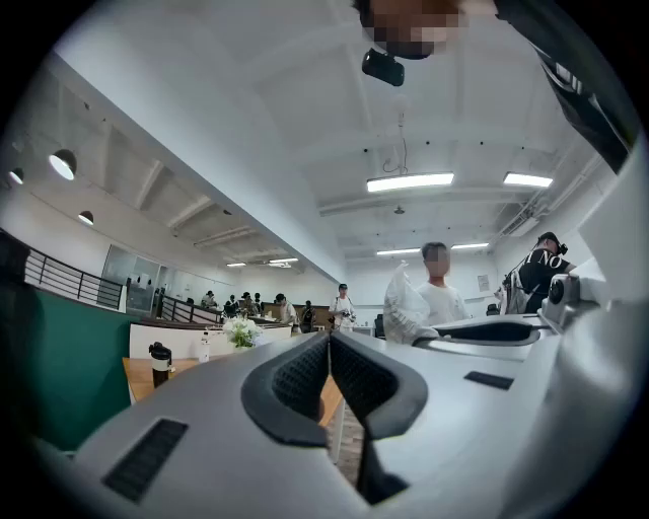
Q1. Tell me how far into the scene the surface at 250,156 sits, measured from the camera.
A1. Approximately 153.1 cm

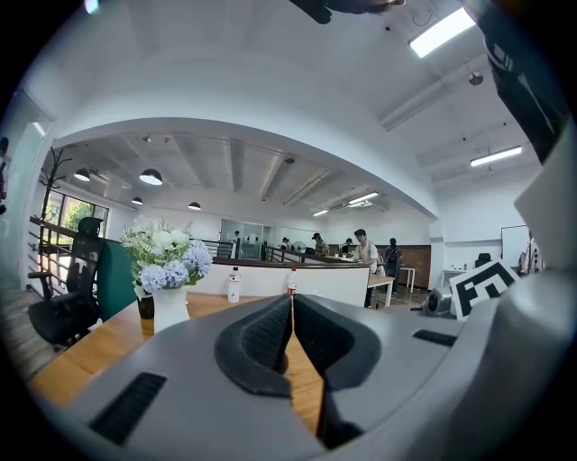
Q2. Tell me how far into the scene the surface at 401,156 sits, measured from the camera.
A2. Approximately 196.8 cm

